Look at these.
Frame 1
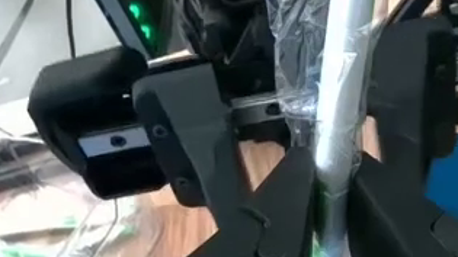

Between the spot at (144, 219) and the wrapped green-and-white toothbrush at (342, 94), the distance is 43.7cm.
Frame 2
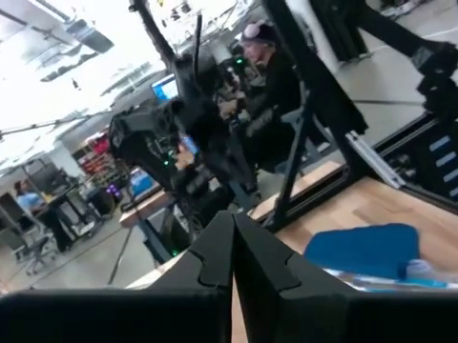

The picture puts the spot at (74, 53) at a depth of 469.7cm.
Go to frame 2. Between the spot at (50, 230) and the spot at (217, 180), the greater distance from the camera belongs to the spot at (50, 230).
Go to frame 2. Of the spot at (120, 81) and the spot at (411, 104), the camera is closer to the spot at (411, 104).
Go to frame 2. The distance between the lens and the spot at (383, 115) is 308.9cm.
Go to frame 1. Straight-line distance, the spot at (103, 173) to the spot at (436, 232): 15.6cm.
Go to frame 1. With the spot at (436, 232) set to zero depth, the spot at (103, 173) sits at 13.4cm.
